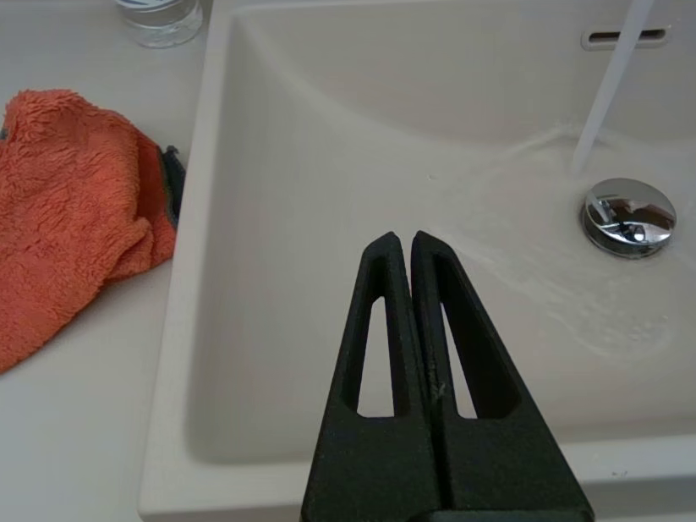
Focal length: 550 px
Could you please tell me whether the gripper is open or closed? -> It looks closed
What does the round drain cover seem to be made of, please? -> Shiny, chrome-like metal
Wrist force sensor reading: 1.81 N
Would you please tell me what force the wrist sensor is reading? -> 1.81 N
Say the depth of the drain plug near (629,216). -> Roughly 42.1 centimetres
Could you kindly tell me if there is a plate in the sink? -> No, there is no plate in the sink.
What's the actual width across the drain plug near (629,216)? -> Roughly 6.8 centimetres
